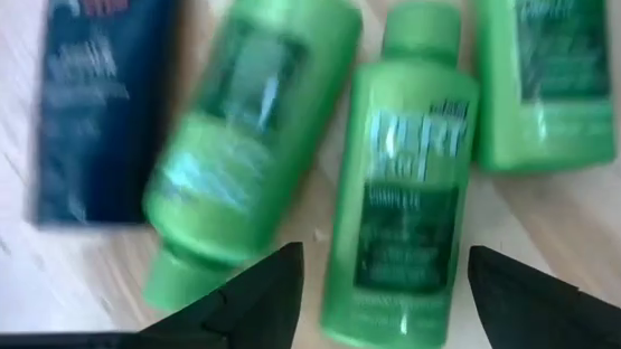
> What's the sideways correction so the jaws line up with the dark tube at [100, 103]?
It comes to 8.0 cm left.
